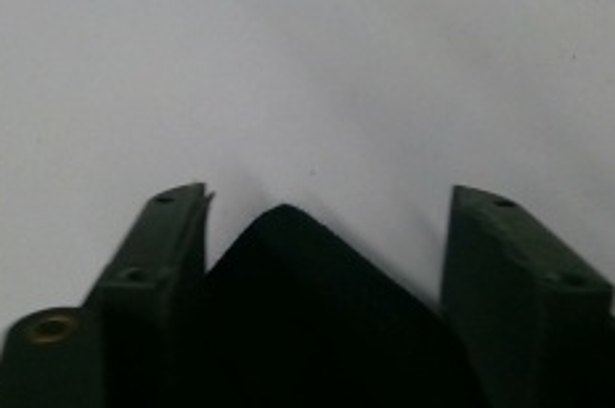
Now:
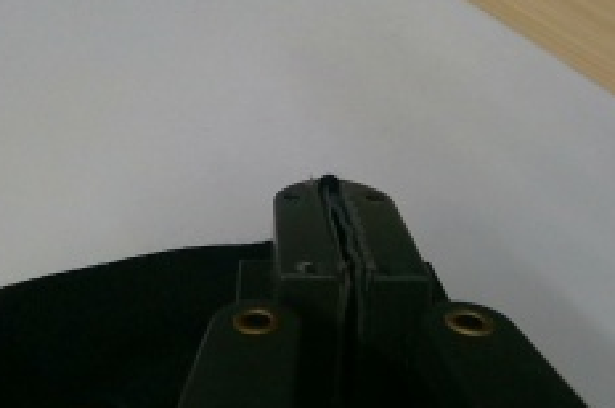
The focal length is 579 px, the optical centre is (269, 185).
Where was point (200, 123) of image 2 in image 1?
[295, 165]
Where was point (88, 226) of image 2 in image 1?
hidden
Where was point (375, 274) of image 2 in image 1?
on the gripper
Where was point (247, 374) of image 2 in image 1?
on the gripper
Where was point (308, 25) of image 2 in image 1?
out of view
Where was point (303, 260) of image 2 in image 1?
on the gripper
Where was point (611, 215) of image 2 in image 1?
out of view
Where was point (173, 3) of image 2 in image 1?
out of view
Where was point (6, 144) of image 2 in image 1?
out of view
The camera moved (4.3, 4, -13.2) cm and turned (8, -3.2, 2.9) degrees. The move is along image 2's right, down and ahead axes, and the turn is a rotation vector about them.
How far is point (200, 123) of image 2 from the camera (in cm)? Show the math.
Match in image 1: (295, 165)
Lens distortion: small
Without the rotation = (295, 165) rotated by (-8, 3.2, -2.9) degrees = (329, 244)
Shift in x = 329 - 200 = 129 px
Pixels from centre = 329 - 269 = 60 px
Depth = (focal length * move right - pixels from centre * move ahead) / shift = (579 * 4.3 - 60 * (-13.2)) / 129 = (2489.7 - (-792)) / 129 = 3281.7 / 129 = 25.4 cm
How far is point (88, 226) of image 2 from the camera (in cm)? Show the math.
Match in image 1: hidden, so can't triangulate
Depth: about 23.8 cm
